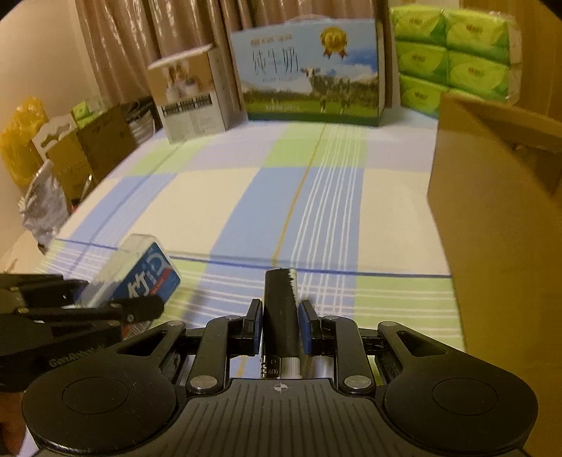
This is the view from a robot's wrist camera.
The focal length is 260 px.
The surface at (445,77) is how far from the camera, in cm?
35.5 centimetres
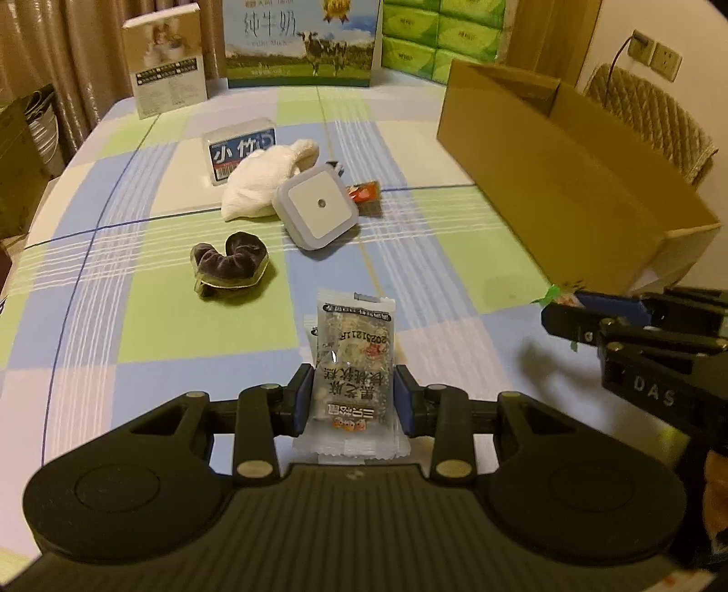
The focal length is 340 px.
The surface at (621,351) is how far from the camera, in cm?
10.2 centimetres
